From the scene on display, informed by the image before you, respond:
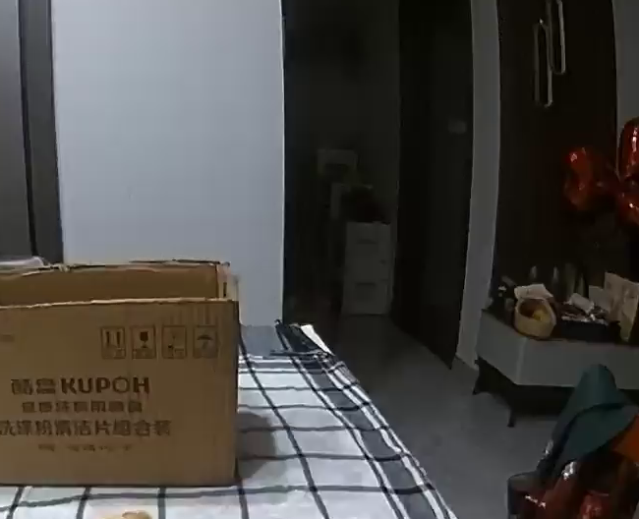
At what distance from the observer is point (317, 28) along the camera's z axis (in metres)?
3.800

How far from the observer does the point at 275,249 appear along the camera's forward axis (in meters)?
1.669

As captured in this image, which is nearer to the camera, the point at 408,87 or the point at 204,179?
the point at 204,179

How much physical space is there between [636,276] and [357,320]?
68.67 inches

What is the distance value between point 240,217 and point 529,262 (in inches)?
61.92

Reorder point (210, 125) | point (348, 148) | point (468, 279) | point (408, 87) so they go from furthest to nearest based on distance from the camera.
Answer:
1. point (348, 148)
2. point (408, 87)
3. point (468, 279)
4. point (210, 125)

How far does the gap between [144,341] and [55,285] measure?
172 mm

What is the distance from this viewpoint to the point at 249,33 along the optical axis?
155.0 centimetres

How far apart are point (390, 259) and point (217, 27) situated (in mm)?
2502

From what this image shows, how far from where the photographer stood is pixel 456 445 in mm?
2181

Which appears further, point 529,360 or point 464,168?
point 464,168

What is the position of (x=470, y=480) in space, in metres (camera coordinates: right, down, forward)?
(0.537, 0.703, 1.928)

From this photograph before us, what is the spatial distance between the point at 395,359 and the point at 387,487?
2.706m

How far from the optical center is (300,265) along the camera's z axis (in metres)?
3.802

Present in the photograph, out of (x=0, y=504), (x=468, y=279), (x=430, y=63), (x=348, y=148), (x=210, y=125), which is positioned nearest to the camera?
(x=0, y=504)

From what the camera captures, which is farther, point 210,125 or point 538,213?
point 538,213

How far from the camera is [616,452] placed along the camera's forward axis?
54.0cm

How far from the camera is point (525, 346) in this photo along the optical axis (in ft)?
7.591

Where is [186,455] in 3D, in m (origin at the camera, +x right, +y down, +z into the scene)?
(-0.099, 0.146, 0.428)

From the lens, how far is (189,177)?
1.576 metres

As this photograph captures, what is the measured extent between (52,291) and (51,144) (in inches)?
43.52

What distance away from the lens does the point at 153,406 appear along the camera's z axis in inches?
16.31

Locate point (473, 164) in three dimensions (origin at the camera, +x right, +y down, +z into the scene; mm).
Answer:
(755, -490, 2891)
